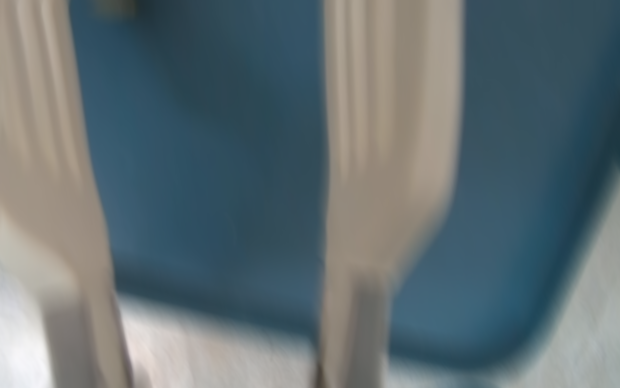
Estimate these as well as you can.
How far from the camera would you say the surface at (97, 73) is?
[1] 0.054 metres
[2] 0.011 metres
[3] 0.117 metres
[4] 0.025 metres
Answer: [3]
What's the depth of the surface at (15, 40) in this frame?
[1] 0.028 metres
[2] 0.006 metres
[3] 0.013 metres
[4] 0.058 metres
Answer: [4]
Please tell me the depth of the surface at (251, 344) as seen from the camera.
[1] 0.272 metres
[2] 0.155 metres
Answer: [2]
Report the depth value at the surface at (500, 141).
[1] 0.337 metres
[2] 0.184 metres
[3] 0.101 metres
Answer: [2]
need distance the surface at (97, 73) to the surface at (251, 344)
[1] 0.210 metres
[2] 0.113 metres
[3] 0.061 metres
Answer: [2]
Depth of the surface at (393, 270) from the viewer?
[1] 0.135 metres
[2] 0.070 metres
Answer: [2]
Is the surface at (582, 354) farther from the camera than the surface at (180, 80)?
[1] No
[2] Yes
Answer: [2]
